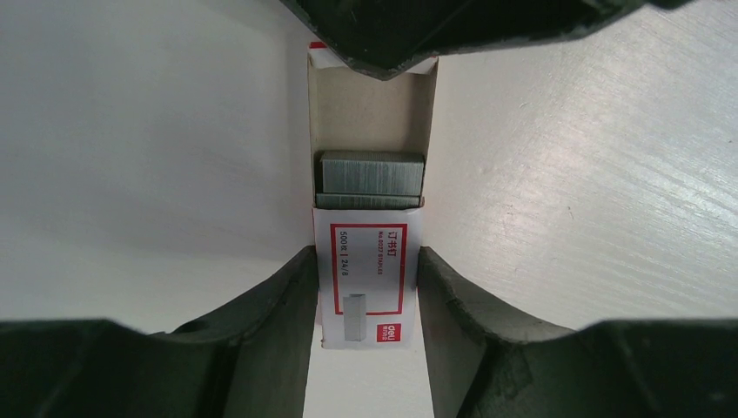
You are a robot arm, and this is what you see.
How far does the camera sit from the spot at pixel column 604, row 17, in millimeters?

47 mm

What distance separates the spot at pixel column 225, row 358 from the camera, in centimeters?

5.2 cm

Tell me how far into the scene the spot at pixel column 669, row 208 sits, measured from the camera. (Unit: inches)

5.7 in

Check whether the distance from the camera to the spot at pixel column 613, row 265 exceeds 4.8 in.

Yes

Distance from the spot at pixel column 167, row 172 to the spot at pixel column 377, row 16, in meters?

0.097 m

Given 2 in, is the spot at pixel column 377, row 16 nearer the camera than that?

No

